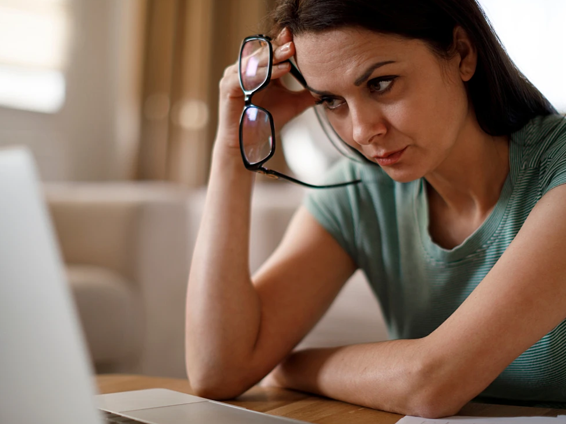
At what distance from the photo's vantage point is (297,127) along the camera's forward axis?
2.23 meters

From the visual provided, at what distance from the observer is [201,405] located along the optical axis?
724 mm

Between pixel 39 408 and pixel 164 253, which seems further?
pixel 164 253

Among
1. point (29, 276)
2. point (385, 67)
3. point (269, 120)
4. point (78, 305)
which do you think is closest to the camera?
point (29, 276)

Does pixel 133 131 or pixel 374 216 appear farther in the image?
pixel 133 131

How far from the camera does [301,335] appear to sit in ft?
3.21

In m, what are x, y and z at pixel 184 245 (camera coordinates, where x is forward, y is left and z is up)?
(2.33, 0.36, -0.12)

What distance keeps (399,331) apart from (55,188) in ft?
5.63

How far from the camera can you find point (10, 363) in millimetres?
467

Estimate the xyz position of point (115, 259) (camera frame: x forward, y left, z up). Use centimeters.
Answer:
(214, 57, -16)

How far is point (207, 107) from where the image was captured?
3.43 metres

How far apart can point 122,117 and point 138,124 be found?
0.47 feet

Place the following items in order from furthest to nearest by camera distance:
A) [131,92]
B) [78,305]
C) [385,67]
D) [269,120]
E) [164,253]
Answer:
[131,92] → [164,253] → [78,305] → [269,120] → [385,67]

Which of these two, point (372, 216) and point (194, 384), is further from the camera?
point (372, 216)

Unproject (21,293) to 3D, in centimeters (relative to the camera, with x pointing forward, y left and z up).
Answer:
(43, 18, -5)

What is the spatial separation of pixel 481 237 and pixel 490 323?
26cm

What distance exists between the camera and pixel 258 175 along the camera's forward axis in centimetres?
305

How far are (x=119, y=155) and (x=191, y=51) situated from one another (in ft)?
2.54

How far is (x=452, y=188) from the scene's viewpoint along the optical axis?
982mm

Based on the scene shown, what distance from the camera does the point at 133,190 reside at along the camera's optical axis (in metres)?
2.34

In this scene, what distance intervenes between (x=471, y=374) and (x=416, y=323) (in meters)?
0.35

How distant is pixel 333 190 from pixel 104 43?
3.02 meters

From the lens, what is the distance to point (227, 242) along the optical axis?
3.13 feet
